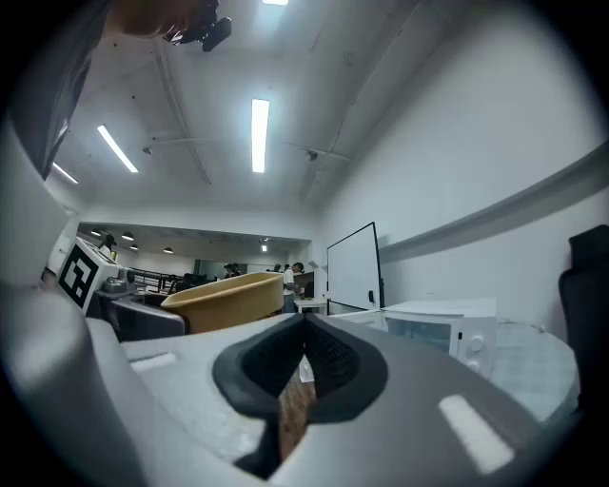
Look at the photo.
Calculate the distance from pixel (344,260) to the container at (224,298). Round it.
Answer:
1.9 m
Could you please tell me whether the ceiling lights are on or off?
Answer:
The ceiling lights are on.
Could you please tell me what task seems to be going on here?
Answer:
A gripper seems to be in use near a table with a microwave-like white appliance, though the exact task isn't clear.
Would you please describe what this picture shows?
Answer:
A fisheye view from a gripper shows its dark fingers in front of a tan, bowl-like container and a white appliance, in a white-walled room with a whiteboard, ceiling lights and people in the background.
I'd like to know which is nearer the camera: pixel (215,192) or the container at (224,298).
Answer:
the container at (224,298)
